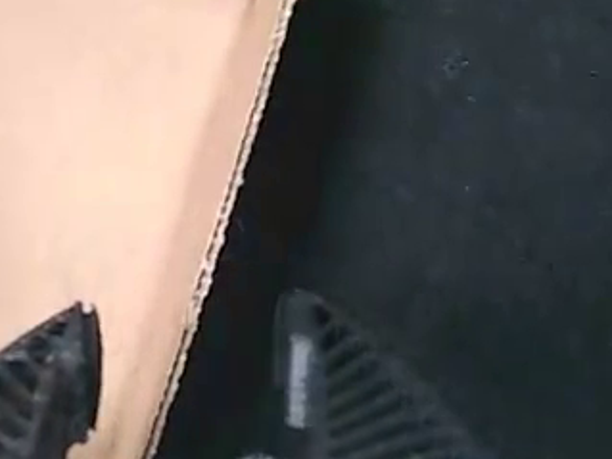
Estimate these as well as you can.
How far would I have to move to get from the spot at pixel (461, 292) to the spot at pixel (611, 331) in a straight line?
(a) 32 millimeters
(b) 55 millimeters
(a) 32 millimeters

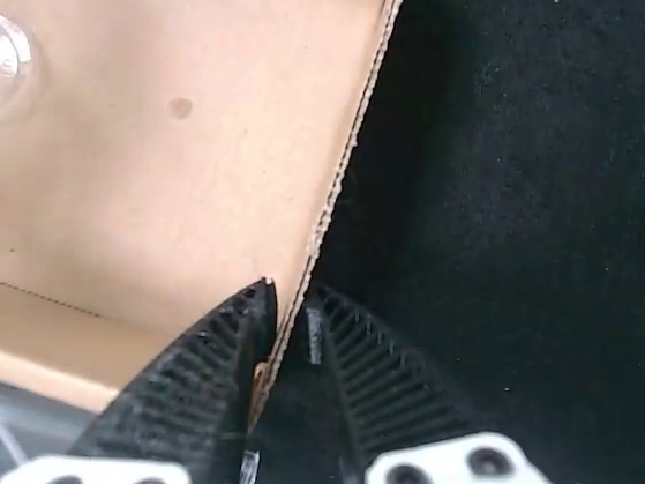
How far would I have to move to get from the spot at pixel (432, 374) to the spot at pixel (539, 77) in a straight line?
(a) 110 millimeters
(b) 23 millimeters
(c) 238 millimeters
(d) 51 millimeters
(a) 110 millimeters

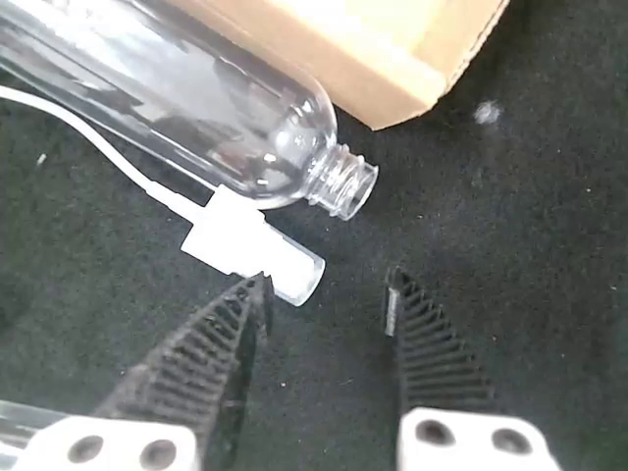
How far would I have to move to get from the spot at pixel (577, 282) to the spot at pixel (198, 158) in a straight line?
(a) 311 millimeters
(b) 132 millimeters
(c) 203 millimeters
(b) 132 millimeters

